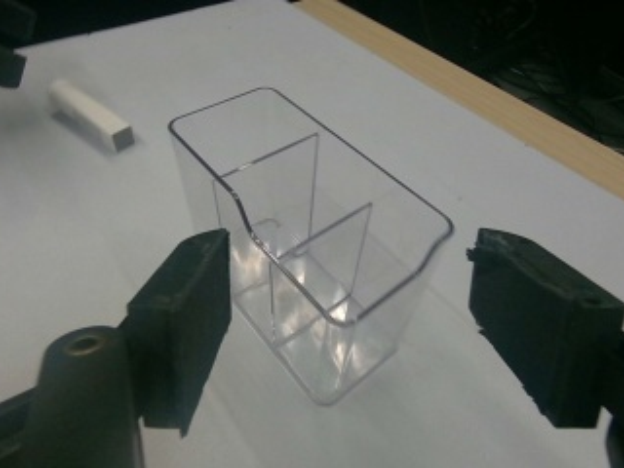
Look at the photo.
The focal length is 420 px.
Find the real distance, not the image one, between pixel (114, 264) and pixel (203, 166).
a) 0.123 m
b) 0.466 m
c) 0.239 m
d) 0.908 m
a
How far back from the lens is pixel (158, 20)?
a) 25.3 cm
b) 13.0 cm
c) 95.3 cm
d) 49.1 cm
d
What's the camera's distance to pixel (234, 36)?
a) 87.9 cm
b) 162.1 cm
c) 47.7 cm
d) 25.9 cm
c
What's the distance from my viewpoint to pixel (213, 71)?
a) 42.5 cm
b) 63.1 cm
a
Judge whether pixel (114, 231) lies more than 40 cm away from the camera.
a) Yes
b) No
b
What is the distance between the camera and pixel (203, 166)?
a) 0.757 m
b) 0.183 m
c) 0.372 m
b
